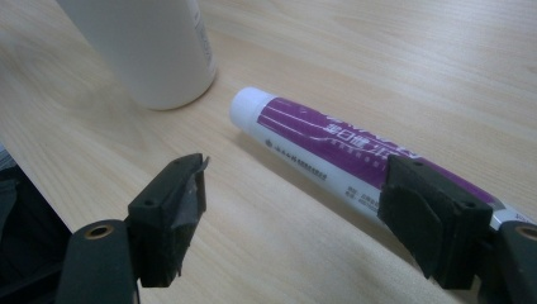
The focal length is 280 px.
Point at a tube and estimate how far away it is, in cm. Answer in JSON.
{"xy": [338, 155], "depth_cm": 13.2}
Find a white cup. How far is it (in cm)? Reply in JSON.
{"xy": [146, 36], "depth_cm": 15.8}
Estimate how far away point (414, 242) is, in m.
0.079
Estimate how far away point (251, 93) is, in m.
0.163
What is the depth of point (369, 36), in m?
0.226
